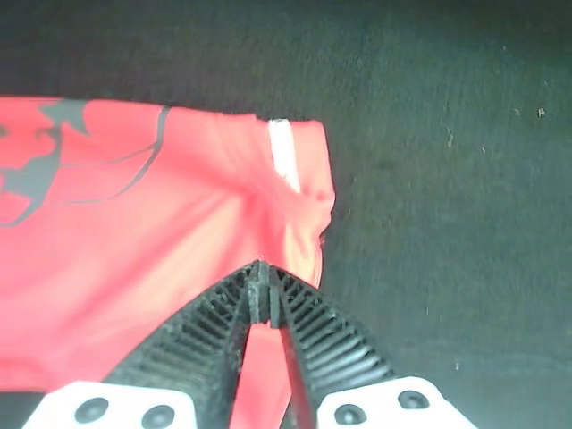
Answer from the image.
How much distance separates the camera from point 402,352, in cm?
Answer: 25.8cm from the camera.
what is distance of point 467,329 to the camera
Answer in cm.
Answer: 26.0cm from the camera.
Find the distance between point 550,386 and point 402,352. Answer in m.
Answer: 0.105m or so.
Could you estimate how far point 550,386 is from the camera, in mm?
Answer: 267mm from the camera.
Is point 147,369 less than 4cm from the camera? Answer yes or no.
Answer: No
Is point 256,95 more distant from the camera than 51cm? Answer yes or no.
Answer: No
